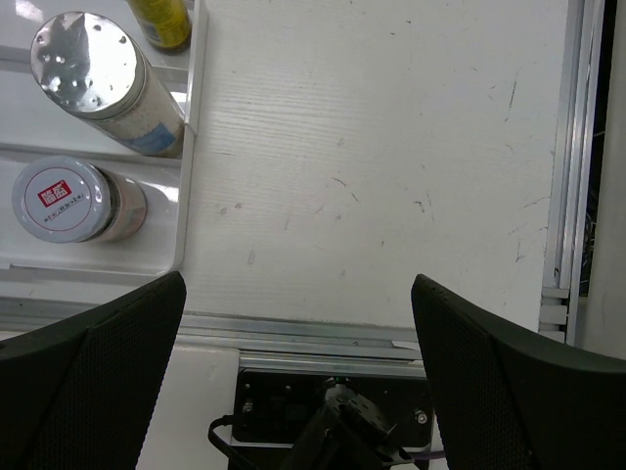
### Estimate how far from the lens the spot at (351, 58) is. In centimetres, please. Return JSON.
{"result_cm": 38.3}

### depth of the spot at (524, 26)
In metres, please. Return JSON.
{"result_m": 0.401}

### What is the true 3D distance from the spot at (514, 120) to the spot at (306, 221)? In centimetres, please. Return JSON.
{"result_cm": 24.6}

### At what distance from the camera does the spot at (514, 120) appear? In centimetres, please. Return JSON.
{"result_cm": 40.2}

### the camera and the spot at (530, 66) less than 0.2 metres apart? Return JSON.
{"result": false}

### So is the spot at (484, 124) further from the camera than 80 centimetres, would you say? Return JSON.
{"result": false}

